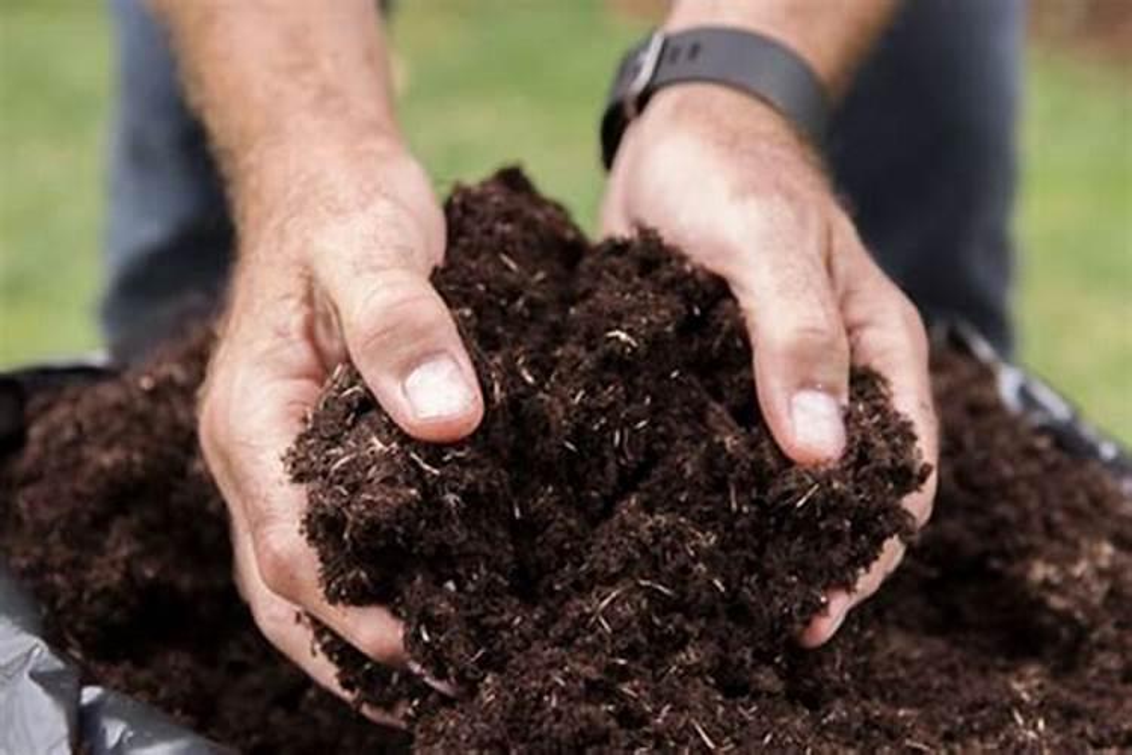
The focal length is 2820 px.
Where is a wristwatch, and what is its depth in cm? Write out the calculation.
Position in the image: (719, 68)
Opposite edges: (613, 80), (815, 77)
Size in pixels = √((815 − 613)² + (80 − 77)²) = 202 px
True size ≈ 7.0 cm
Distance = focal length × true size ÷ size in pixels = 2820 × 7.0 ÷ 202 = 97.7 cm
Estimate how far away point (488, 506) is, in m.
0.78
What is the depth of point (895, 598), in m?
0.91
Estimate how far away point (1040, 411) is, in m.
1.03
